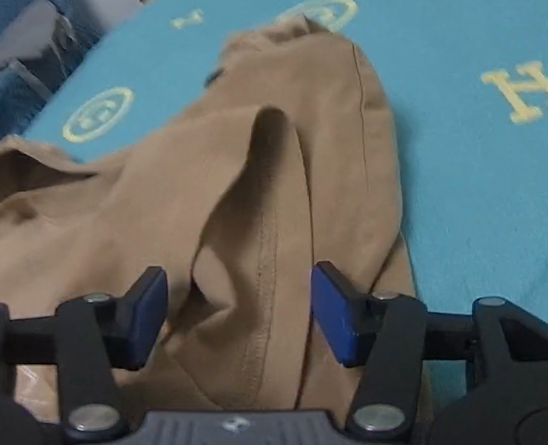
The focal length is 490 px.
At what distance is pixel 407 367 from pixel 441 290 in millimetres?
94

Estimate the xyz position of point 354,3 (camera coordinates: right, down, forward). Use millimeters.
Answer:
(67, -174, 361)

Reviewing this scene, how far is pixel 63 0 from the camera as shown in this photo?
0.958 metres

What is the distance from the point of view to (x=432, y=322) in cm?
9.2

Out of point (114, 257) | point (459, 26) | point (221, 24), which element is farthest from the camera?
point (221, 24)

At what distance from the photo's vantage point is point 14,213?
0.292m

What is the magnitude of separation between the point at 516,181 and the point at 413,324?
0.122 m

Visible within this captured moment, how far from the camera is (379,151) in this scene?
168mm

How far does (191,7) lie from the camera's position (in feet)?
1.825

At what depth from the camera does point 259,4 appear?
45.0 centimetres

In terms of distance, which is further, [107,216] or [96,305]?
[107,216]

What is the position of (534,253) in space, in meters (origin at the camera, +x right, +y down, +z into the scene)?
(0.091, 0.013, 0.153)

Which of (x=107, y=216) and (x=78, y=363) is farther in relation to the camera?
(x=107, y=216)

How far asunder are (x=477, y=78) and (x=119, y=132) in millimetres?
258

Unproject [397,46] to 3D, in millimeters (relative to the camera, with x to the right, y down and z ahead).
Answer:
(80, -110, 289)

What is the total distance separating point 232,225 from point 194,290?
0.98 inches

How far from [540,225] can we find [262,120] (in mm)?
110

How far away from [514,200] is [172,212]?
129mm

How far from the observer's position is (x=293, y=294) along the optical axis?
149mm

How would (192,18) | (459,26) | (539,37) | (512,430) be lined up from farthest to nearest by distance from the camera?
(192,18) → (459,26) → (539,37) → (512,430)

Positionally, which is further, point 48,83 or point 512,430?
point 48,83

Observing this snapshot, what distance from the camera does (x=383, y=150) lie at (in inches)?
6.60

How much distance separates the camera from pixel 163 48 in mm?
470
